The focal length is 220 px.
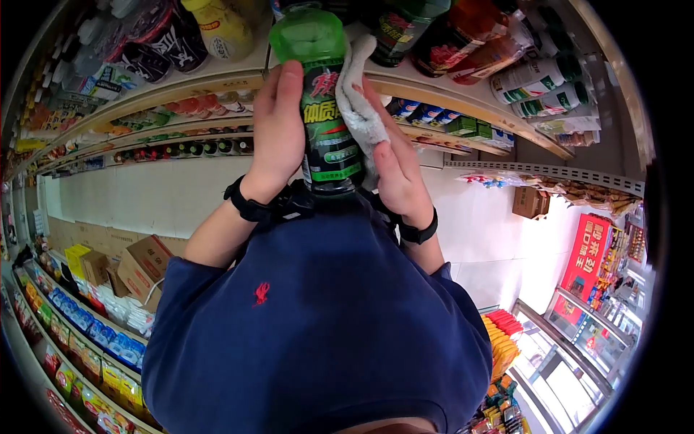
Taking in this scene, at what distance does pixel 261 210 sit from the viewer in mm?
253

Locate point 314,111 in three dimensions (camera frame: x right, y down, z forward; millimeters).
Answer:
(-8, -94, 187)

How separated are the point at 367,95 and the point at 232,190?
0.182m

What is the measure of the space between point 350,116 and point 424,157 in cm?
117.6

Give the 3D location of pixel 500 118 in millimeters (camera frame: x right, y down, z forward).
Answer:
(585, -318, 502)

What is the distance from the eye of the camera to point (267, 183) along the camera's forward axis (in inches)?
8.87

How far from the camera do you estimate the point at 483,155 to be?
941 mm

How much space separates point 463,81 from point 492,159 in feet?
2.798

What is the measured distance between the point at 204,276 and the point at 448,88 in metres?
0.489

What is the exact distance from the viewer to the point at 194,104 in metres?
0.496

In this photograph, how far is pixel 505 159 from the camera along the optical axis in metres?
0.764

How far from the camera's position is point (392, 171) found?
203 millimetres

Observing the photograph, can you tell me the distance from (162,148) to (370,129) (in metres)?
1.270

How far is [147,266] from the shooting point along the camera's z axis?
1.119 meters

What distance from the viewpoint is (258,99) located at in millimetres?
194

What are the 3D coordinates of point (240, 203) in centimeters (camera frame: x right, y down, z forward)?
(-9.7, -1.3, 24.8)

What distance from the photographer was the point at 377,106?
0.203 meters
